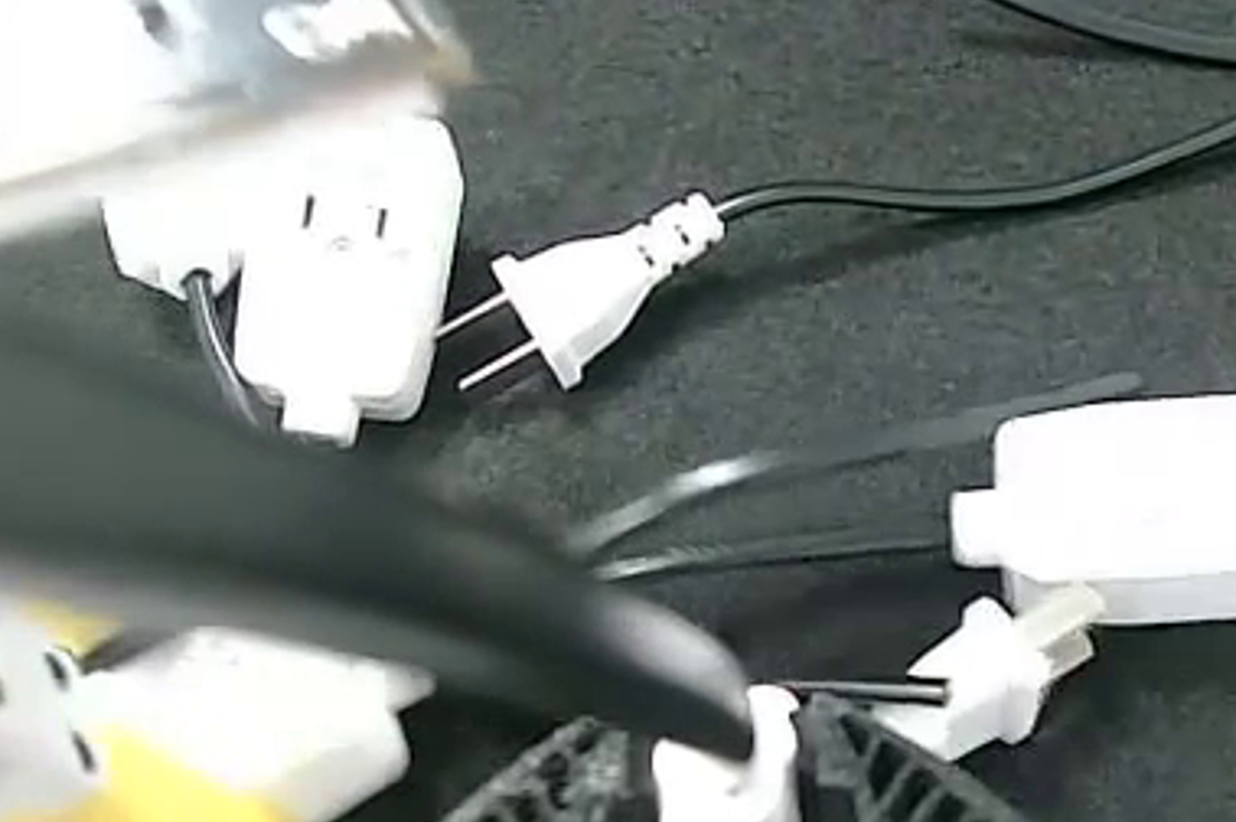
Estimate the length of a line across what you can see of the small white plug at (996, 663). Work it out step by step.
True size ≈ 1.6 cm
Endpoints: (957, 631), (1042, 702)
Size in pixels = sqrt((1042 - 957)^2 + (702 - 631)^2) = 111 px
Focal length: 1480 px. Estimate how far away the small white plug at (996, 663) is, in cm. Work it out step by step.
Distance from the camera = focal length * true size / size in pixels = 1480 * 1.6 / 111 = 21.3 cm
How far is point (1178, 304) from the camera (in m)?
0.252
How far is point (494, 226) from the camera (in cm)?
27.2
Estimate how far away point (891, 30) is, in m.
0.290
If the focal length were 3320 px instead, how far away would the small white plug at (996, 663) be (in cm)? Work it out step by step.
Distance from the camera = focal length * true size / size in pixels = 3320 * 1.6 / 111 = 47.9 cm
